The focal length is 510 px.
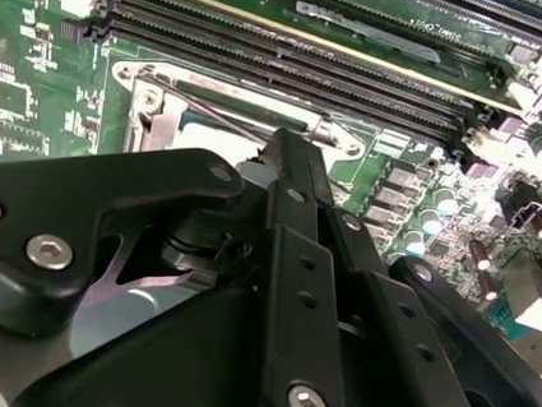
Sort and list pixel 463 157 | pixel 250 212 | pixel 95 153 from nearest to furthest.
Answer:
pixel 250 212, pixel 463 157, pixel 95 153

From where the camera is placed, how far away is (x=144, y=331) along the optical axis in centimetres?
7.4

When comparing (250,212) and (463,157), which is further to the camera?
(463,157)

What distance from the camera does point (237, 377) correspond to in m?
0.074

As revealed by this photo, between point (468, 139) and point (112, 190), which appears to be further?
point (468, 139)

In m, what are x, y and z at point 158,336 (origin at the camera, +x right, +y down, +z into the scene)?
(-0.016, 0.019, 0.074)

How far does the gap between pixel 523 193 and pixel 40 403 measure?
199 millimetres

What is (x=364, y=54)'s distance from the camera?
0.475 feet

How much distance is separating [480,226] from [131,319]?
0.176 metres

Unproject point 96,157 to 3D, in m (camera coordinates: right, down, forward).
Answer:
(-0.034, -0.009, 0.097)

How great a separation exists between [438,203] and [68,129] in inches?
6.24

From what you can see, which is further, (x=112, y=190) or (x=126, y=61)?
(x=126, y=61)

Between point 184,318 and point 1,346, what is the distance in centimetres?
2.6

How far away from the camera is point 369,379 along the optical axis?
87 mm

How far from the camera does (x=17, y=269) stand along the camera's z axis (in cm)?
6.8

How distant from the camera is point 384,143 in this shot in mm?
202

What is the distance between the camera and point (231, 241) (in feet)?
0.372

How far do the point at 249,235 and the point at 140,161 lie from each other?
0.029 metres

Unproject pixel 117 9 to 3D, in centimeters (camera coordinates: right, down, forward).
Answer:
(-5.3, -6.7, 17.2)

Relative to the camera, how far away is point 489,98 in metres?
0.151

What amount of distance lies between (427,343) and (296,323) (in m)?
0.027

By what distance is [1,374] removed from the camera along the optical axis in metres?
0.066

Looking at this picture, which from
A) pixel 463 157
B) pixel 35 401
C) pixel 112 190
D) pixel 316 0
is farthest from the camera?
pixel 463 157
